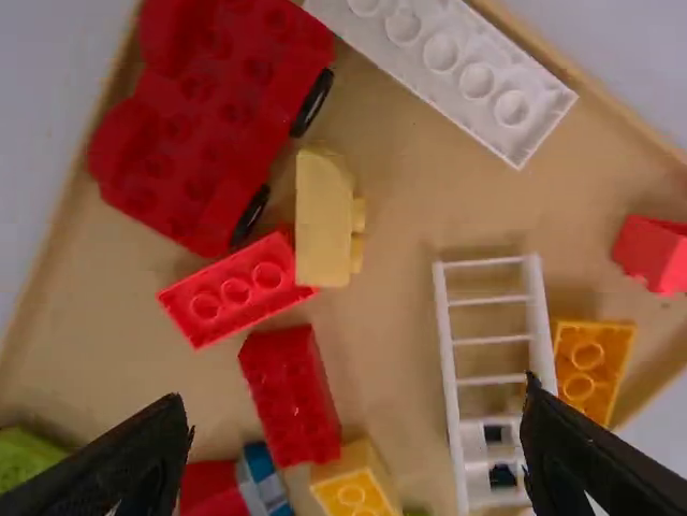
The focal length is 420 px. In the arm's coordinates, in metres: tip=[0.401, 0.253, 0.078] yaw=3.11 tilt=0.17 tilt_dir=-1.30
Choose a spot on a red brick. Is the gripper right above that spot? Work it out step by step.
Red brick: at (238, 288)
Spot straight below the gripper: (365, 273)
Offset right in the picture ≈ -0.054 m
Offset up in the picture ≈ -0.002 m
Picture right, in the arm's axes = (cos(yaw), sin(yaw)) = (cos(3.11), sin(3.11)) = (-1.000, 0.032)
Picture up, in the arm's axes = (-sin(yaw), cos(yaw)) = (-0.032, -1.000)
Move = offset right × picture right + offset up × picture up = -0.054 × (-1.000, 0.032) + (-0.002) × (-0.032, -1.000) = (0.054, 0.000) m
New position = tip + move = (0.401, 0.253) + (0.054, 0.000) = (0.455, 0.253) m
Length of the move = √(0.054² + 0.000²) = 0.054 m
Lined up (within 0.02 m)? 0.054 ≥ 0.02, so no
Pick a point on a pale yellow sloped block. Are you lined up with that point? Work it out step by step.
Pale yellow sloped block: at (324, 215)
Spot straight below the gripper: (365, 273)
Offset right in the picture ≈ -0.014 m
Offset up in the picture ≈ 0.033 m
Picture right, in the arm's axes = (cos(yaw), sin(yaw)) = (cos(3.11), sin(3.11)) = (-1.000, 0.032)
Picture up, in the arm's axes = (-sin(yaw), cos(yaw)) = (-0.032, -1.000)
Move = offset right × picture right + offset up × picture up = -0.014 × (-1.000, 0.032) + 0.033 × (-0.032, -1.000) = (0.013, -0.033) m
New position = tip + move = (0.401, 0.253) + (0.013, -0.033) = (0.414, 0.220) m
Length of the move = √(0.013² + (-0.033)²) = 0.035 m
Lined up (within 0.02 m)? 0.035 ≥ 0.02, so no
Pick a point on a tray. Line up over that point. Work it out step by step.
Tray: at (397, 215)
Spot straight below the gripper: (365, 273)
Offset right in the picture ≈ 0.014 m
Offset up in the picture ≈ 0.026 m
Picture right, in the arm's axes = (cos(yaw), sin(yaw)) = (cos(3.11), sin(3.11)) = (-1.000, 0.032)
Picture up, in the arm's axes = (-sin(yaw), cos(yaw)) = (-0.032, -1.000)
Move = offset right × picture right + offset up × picture up = 0.014 × (-1.000, 0.032) + 0.026 × (-0.032, -1.000) = (-0.015, -0.026) m
New position = tip + move = (0.401, 0.253) + (-0.015, -0.026) = (0.386, 0.227) m
Length of the move = √((-0.015)² + (-0.026)²) = 0.030 m
Lined up to begin with (within 0.02 m)? 0.030 ≥ 0.02, so no
